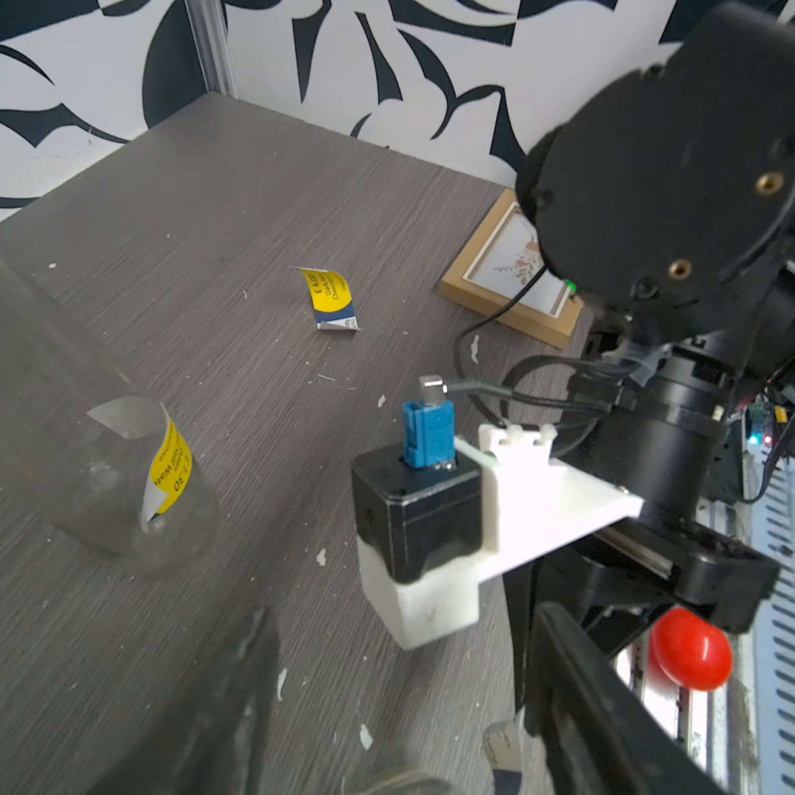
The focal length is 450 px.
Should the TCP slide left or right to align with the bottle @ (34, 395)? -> Left
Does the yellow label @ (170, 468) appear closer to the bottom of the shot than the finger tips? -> No
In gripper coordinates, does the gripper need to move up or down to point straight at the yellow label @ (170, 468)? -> Down
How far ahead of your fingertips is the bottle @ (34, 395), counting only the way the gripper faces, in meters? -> Approx. 0.089 meters
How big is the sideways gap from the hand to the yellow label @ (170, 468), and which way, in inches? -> 5.0 inches to the left
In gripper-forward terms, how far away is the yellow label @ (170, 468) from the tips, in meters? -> Approx. 0.139 meters
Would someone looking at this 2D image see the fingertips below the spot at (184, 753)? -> No
